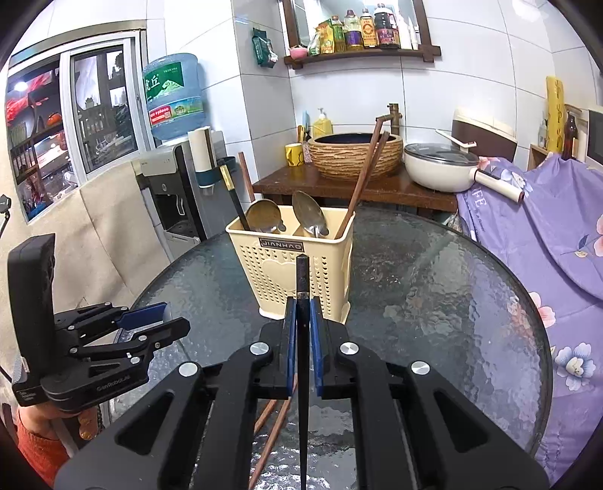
Between the spot at pixel 131,334 and the spot at pixel 355,110, which is nearer the lens?
spot at pixel 131,334

In this picture, how far from the camera is the spot at pixel 488,309? Use cm. Leave out the unit.
27.5

Let me check the distance from the spot at pixel 131,334 to the spot at pixel 433,273. Use cm. Leave out the unit.
57.0

Compute the depth of the spot at pixel 433,273 in camera coordinates. Use cm. Leave out the unit.
37.1

How far does the spot at pixel 119,169 sit from the spot at pixel 488,309? Use cm. Leave out the unit.
134.5

How far away from the viewer does the spot at pixel 456,157 sit? Use cm. Leave out the unit.
57.9

Quick one: depth of the spot at pixel 279,245? Use cm. Leave out the unit.
24.6

